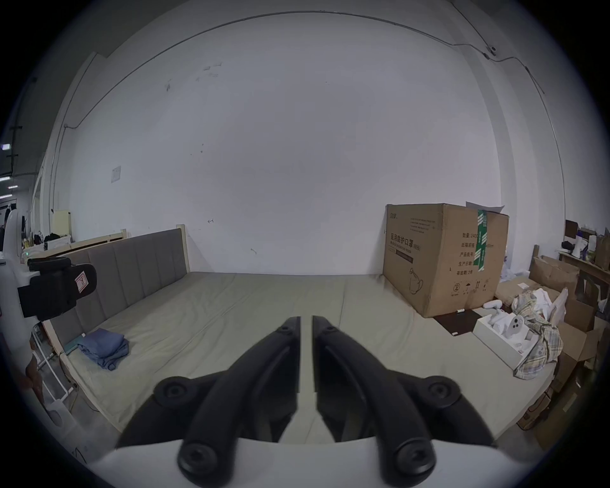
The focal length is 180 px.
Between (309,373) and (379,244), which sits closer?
(309,373)

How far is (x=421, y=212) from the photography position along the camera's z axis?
0.724m

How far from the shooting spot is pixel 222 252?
4.108ft

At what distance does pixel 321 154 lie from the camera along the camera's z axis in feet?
3.642

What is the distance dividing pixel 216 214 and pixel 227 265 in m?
0.382

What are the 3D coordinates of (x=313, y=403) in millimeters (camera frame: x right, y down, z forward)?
(20, 382, 323)

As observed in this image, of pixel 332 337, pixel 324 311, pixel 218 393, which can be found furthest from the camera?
pixel 324 311

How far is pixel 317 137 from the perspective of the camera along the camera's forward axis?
108.6cm

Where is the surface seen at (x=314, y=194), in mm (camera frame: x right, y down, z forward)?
(63, -329, 1163)

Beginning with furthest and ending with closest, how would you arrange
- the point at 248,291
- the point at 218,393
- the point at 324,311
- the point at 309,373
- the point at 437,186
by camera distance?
the point at 437,186 > the point at 248,291 > the point at 324,311 > the point at 309,373 > the point at 218,393

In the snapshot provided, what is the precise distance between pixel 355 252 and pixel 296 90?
1.273 m

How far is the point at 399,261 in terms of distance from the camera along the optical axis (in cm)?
96.0

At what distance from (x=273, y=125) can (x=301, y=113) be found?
0.700 ft

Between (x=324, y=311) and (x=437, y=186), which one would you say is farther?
(x=437, y=186)

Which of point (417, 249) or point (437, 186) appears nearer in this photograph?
point (417, 249)

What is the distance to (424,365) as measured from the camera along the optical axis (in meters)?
0.387

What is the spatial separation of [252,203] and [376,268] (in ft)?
3.251

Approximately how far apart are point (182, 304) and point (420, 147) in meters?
1.816

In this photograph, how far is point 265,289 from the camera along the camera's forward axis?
0.991 metres

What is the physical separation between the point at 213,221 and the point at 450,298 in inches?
59.44

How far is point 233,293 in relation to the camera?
3.061ft

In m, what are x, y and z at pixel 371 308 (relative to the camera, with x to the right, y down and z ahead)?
(0.307, 0.298, 0.767)

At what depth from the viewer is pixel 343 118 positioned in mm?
1044
